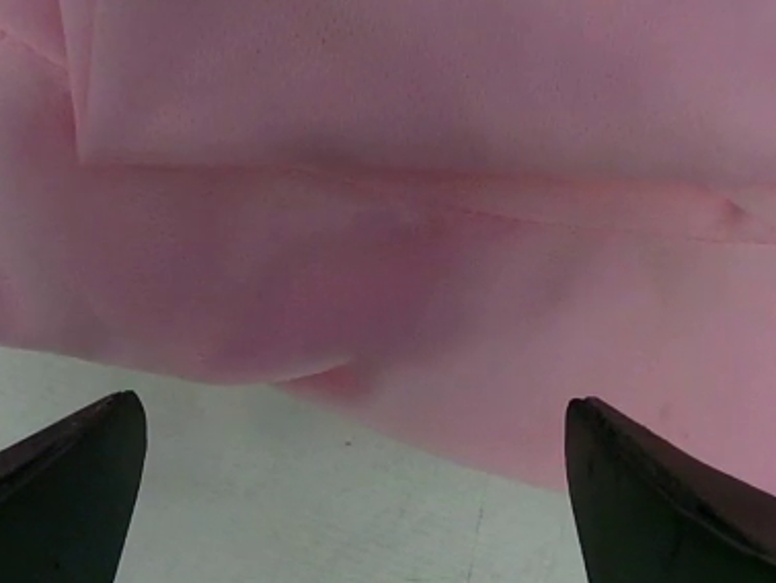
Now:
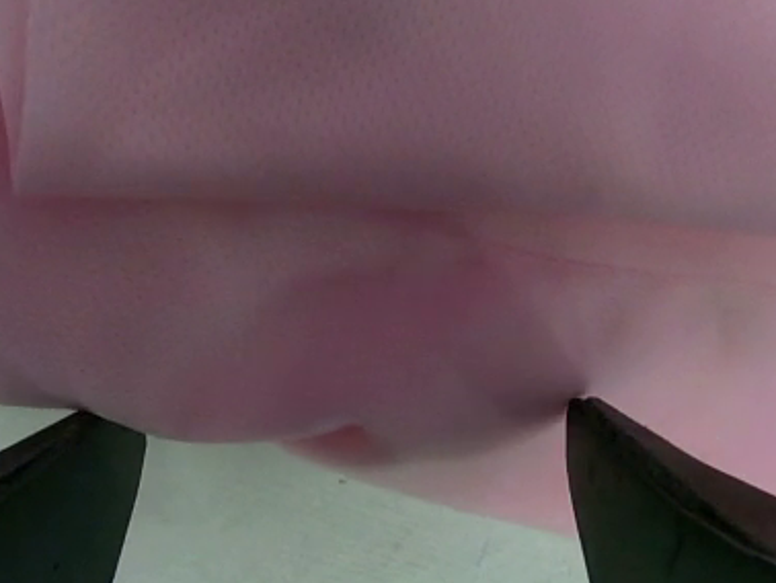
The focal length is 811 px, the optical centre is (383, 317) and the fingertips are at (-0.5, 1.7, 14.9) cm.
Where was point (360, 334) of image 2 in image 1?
[350, 287]
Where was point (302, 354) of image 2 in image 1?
[303, 303]
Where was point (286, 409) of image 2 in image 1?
[295, 354]
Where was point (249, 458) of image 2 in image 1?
[265, 419]
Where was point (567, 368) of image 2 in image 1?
[527, 320]
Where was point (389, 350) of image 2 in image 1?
[374, 301]
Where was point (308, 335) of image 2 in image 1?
[307, 287]
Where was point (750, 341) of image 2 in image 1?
[679, 292]
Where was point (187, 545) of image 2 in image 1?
[215, 509]
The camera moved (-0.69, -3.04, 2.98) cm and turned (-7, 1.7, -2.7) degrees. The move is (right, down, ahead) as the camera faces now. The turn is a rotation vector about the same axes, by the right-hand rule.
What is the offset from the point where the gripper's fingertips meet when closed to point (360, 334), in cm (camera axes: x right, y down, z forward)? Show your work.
Same point in image 1: (350, 287)
Lens distortion: small
With the camera's turn undone = (350, 287) rotated by (7, -1.7, 2.7) degrees = (329, 185)
Parallax in y = 185 - 334 = -149 px
Pixels from centre = 185 - 317 = -132 px
Depth = (focal length * move down - pixels from centre * move ahead) / parallax = (811 * (-3.04) - (-132) * 2.98) / (-149) = (-2465.44 - (-393.36)) / (-149) = -2072.08 / (-149) = 13.9 cm
Right of the camera = (x - centre x) * depth / focal length = (360 - 383) * 13.9 / 811 = -0.4 cm
Down from the camera = (y - centre y) * depth / focal length = (334 - 317) * 13.9 / 811 = 0.3 cm
From the fingertips = (right, down, depth) - fingertips = (-0.4, 0.3, 13.9) - (-0.5, 1.7, 14.9) = (0.1, -1.4, -1.0) cm
Between the fingers? maybe
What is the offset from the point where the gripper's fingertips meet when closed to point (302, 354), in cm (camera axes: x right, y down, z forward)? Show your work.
Same point in image 1: (303, 303)
Lens distortion: small
With the camera's turn undone = (303, 303) rotated by (7, -1.7, 2.7) degrees = (281, 199)
Parallax in y = 199 - 354 = -155 px
Pixels from centre = 199 - 317 = -118 px
Depth = (focal length * move down - pixels from centre * move ahead) / parallax = (811 * (-3.04) - (-118) * 2.98) / (-155) = (-2465.44 - (-351.64)) / (-155) = -2113.8 / (-155) = 13.6 cm
Right of the camera = (x - centre x) * depth / focal length = (302 - 383) * 13.6 / 811 = -1.4 cm
Down from the camera = (y - centre y) * depth / focal length = (354 - 317) * 13.6 / 811 = 0.6 cm
From the fingertips = (right, down, depth) - fingertips = (-1.4, 0.6, 13.6) - (-0.5, 1.7, 14.9) = (-0.9, -1.1, -1.3) cm
Between the fingers? maybe
